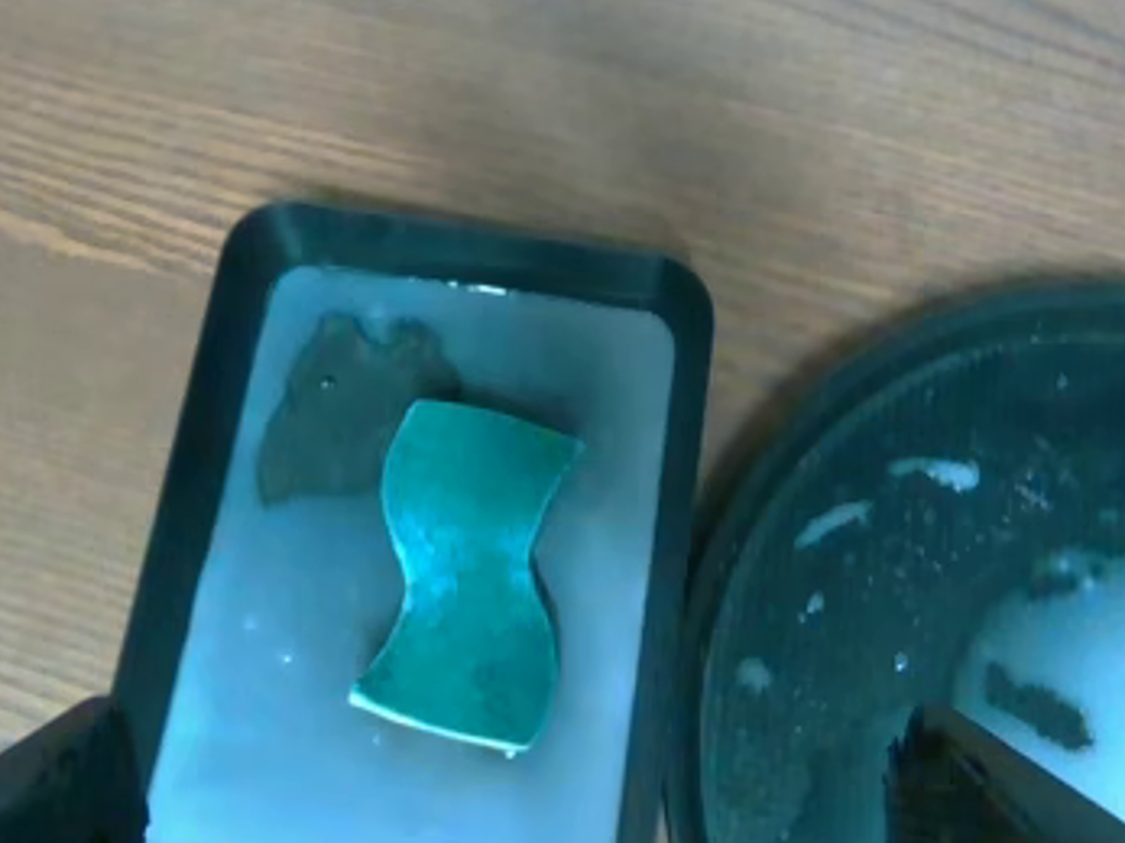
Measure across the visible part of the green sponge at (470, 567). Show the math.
Actual size: about 11.3 cm
Edge pixels: (446, 735), (493, 414)
Apparent size = sqrt((493 - 446)^2 + (735 - 414)^2) = 324 px
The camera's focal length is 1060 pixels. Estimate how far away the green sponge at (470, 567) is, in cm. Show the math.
Distance = focal length * actual size / apparent size = 1060 * 11.3 / 324 = 37.0 cm
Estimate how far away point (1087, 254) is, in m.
0.441
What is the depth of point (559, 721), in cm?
38.3
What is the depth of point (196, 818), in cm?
37.4
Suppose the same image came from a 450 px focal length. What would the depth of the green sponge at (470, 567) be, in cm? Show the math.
Distance = focal length * actual size / apparent size = 450 * 11.3 / 324 = 15.7 cm
